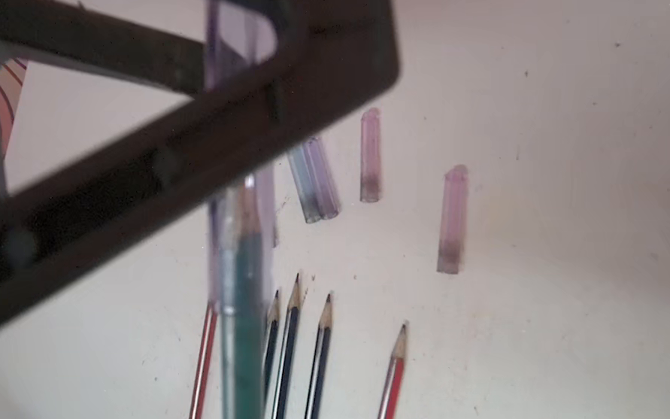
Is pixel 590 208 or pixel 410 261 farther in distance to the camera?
pixel 410 261

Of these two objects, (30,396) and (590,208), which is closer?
(590,208)

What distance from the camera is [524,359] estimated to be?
0.247m

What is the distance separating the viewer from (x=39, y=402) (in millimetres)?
383

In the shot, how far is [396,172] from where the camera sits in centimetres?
29.0

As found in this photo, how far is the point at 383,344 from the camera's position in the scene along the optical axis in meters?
0.275

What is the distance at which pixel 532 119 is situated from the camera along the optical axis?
26.7cm

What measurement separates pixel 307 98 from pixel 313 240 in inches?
9.29

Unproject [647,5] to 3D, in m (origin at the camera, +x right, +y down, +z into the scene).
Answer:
(0.138, -0.087, 0.256)

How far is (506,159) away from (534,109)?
1.03 inches

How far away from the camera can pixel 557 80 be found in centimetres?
26.5

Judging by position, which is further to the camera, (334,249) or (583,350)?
(334,249)

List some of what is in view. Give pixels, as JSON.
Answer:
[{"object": "green pencil", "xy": [244, 378]}]

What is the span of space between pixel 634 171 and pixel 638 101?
30mm

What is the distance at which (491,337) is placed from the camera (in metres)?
0.255

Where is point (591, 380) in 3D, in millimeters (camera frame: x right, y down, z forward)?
(105, 67, 236)

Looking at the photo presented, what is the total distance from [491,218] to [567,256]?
0.117 ft

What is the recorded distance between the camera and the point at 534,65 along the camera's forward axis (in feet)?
0.891
